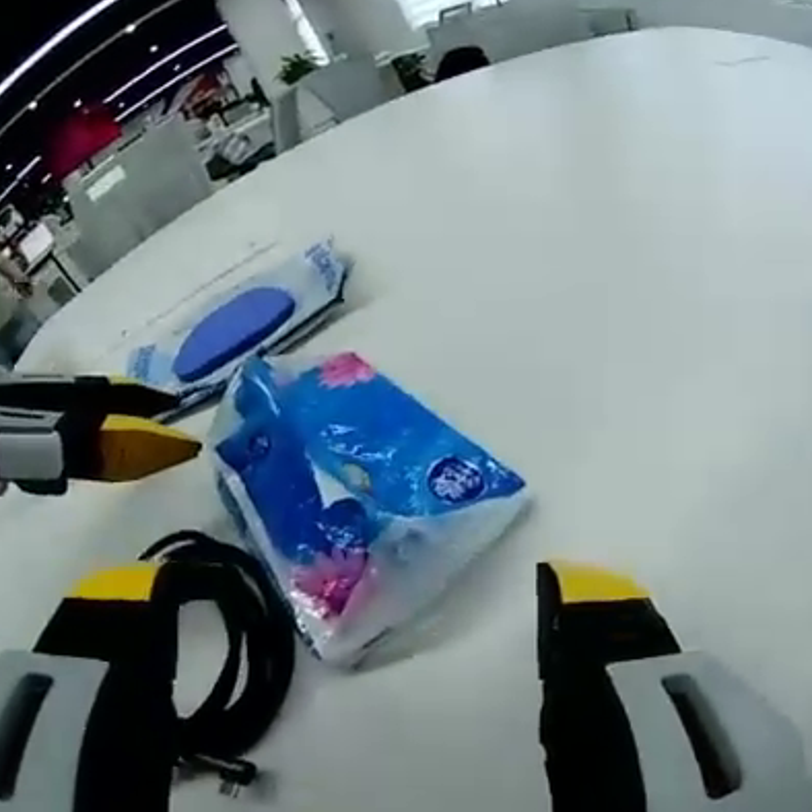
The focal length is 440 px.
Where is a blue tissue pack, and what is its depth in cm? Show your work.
Location: (295, 452)
Opposite edges: (262, 555), (419, 403)
Size in the image = √((419 - 262)² + (555 - 403)²) = 219 px
True size ≈ 9.8 cm
Depth = focal length · true size / size in the image = 440 · 9.8 / 219 = 19.7 cm
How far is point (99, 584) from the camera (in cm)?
8.3
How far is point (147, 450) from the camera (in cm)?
19.2
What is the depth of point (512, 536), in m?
0.151
